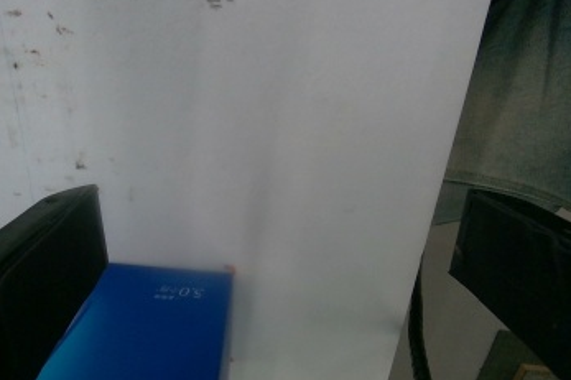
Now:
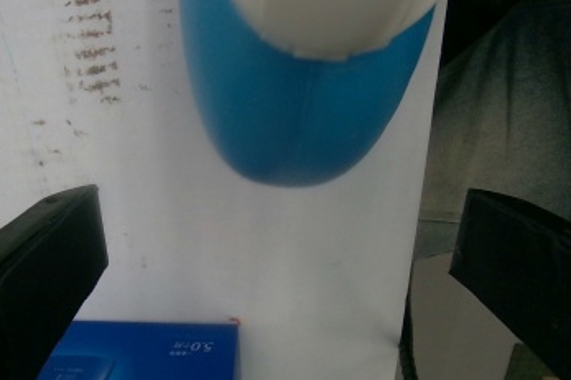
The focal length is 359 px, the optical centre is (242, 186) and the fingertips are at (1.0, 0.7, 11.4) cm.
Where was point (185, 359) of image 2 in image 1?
[171, 304]
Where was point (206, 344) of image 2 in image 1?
[196, 290]
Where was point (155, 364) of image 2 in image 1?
[138, 308]
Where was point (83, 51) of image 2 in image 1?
out of view
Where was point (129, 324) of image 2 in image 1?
[110, 265]
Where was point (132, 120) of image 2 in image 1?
[127, 19]
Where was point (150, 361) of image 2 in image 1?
[132, 303]
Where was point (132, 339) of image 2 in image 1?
[113, 280]
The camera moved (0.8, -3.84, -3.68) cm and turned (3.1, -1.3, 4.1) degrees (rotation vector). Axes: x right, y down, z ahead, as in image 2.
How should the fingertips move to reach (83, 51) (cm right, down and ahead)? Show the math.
In image 1: out of view, so can't triangulate
Depth by eye ≈ 25.0 cm
Right of the camera ≈ -11.2 cm
Down from the camera ≈ -9.5 cm
From the fingertips = (right, down, depth) - fingertips = (-11.2, -9.5, 25.0) - (1.0, 0.7, 11.4) = (-12.2, -10.2, 13.6) cm
If I closed now, would that point be between the fingertips? no
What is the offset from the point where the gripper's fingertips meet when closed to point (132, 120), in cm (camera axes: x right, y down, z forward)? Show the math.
In image 1: (127, 19)
Lens distortion: small
Corrected for the turn = (127, 19) rotated by (-3.1, 1.3, -4.1) degrees = (128, 51)
Parallax in y = 51 - 120 = -69 px
Pixels from centre = 51 - 186 = -135 px
Depth = (focal length × move down - pixels from centre × move ahead) / parallax = (359 × (-3.84) - (-135) × (-3.68)) / (-69) = (-1378.56 - 496.8) / (-69) = -1875.36 / (-69) = 27.2 cm
Right of the camera = (x - centre x) × depth / focal length = (132 - 242) × 27.2 / 359 = -8.3 cm
Down from the camera = (y - centre y) × depth / focal length = (120 - 186) × 27.2 / 359 = -5.0 cm
From the fingertips = (right, down, depth) - fingertips = (-8.3, -5.0, 27.2) - (1.0, 0.7, 11.4) = (-9.3, -5.7, 15.8) cm
If I closed now, would that point be between the fingertips? no
